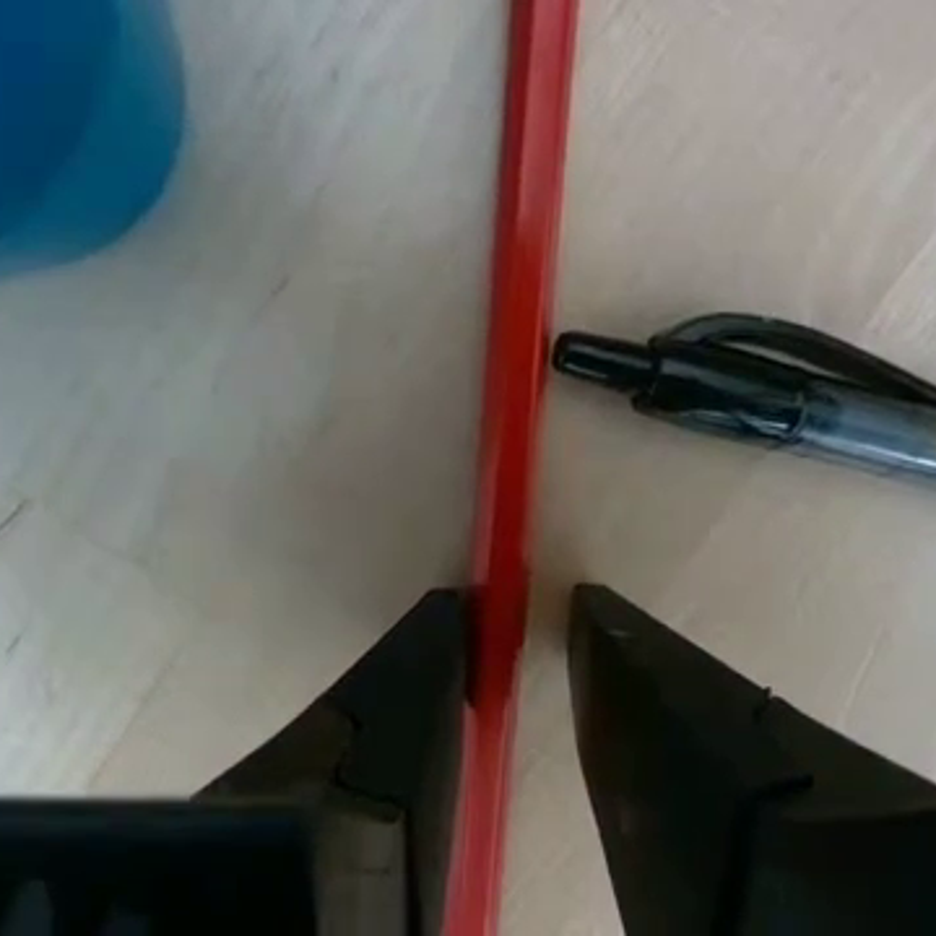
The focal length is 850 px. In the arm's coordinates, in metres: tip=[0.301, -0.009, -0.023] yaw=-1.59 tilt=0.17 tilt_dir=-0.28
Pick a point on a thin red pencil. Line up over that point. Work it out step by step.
Thin red pencil: at (508, 581)
Going straight down, the gripper lands at: (504, 623)
Error right in the image: about -0.002 m
Error up in the image: about 0.011 m
Image right, in the arm's axes = (cos(yaw), sin(yaw)) = (cos(-1.59), sin(-1.59)) = (-0.019, -1.000)
Image up, in the arm's axes = (-sin(yaw), cos(yaw)) = (1.000, -0.019)
Move = error right * image right + error up * image up = -0.002 * (-0.019, -1.000) + 0.011 * (1.000, -0.019) = (0.011, 0.002) m
Target = tip + move = (0.301, -0.009) + (0.011, 0.002) = (0.312, -0.007) m
Length of the move = sqrt(0.011^2 + 0.002^2) = 0.011 m
Lined up before moving (within 0.02 m)? 0.011 < 0.02, so yes
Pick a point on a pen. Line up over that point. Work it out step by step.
Pen: at (744, 378)
Going straight down, the gripper lands at: (504, 623)
Error right in the image: about 0.020 m
Error up in the image: about 0.032 m
Image right, in the arm's axes = (cos(yaw), sin(yaw)) = (cos(-1.59), sin(-1.59)) = (-0.019, -1.000)
Image up, in the arm's axes = (-sin(yaw), cos(yaw)) = (1.000, -0.019)
Move = error right * image right + error up * image up = 0.020 * (-0.019, -1.000) + 0.032 * (1.000, -0.019) = (0.032, -0.021) m
Target = tip + move = (0.301, -0.009) + (0.032, -0.021) = (0.333, -0.030) m
Length of the move = sqrt(0.032^2 + (-0.021)^2) = 0.038 m
Lined up before moving (within 0.02 m)? 0.038 >= 0.02, so no
